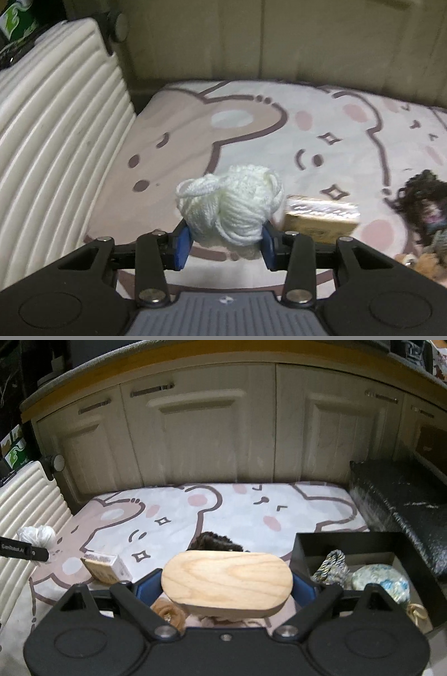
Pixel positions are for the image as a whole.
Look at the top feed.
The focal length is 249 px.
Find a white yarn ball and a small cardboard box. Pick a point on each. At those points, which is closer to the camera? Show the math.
White yarn ball: at (231, 205), depth ≈ 12.3 cm
Small cardboard box: at (321, 218), depth ≈ 21.2 cm
Comparison: 12.3 < 21.2
Closer to the camera: white yarn ball
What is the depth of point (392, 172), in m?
0.305
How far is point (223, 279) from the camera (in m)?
0.230
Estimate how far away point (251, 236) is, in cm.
12.5
